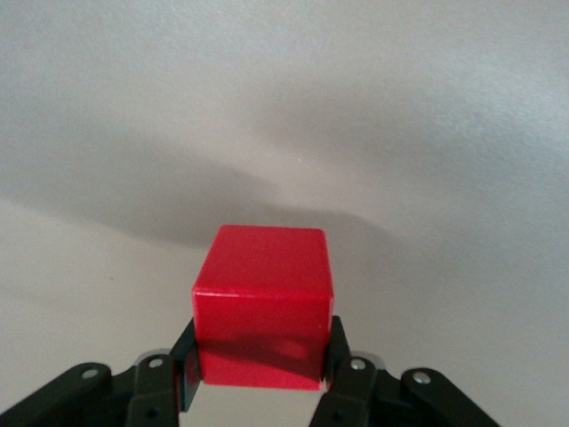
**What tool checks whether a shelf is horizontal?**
A spirit level

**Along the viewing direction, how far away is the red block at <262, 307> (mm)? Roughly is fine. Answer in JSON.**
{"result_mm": 121}

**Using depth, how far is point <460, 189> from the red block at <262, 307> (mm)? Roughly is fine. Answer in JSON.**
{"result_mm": 144}

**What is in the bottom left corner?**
It is one of the gripper's black fingers.

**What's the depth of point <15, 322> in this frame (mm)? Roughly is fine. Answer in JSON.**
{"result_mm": 270}

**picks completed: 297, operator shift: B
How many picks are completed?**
297 picks are completed.

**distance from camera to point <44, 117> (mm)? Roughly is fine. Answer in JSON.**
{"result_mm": 199}

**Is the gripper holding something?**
Yes, the gripper is holding something between its fingers.

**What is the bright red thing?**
It is a plain red block.

